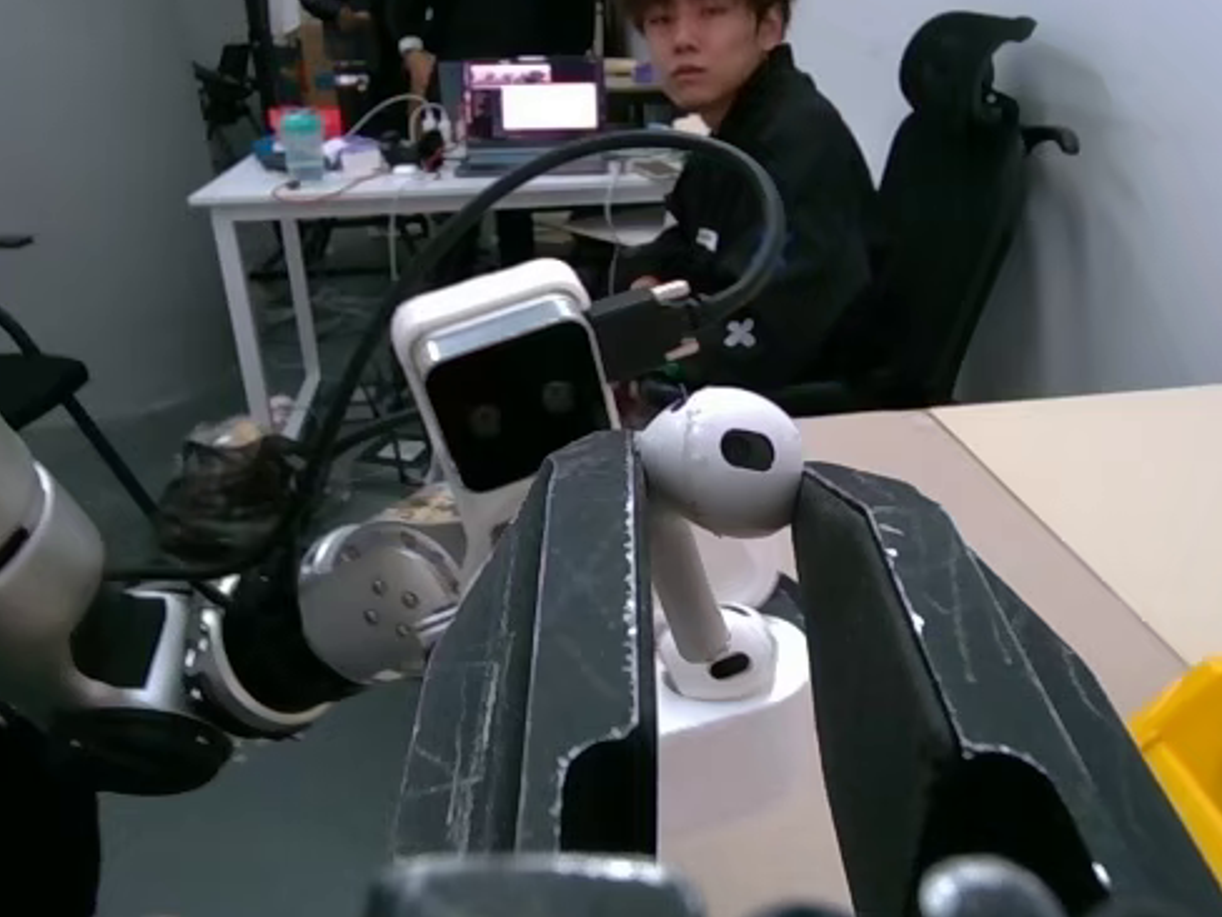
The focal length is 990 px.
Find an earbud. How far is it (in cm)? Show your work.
Pixel: (724, 459)
Edges: (719, 389), (719, 532)
Size in the image = 532 - 389 = 143 px
Physical size ≈ 1.5 cm
Distance from the camera = focal length * physical size / size in the image = 990 * 1.5 / 143 = 10.4 cm
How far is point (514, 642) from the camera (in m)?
0.065
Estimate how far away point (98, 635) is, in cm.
33.7
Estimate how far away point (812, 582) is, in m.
0.094
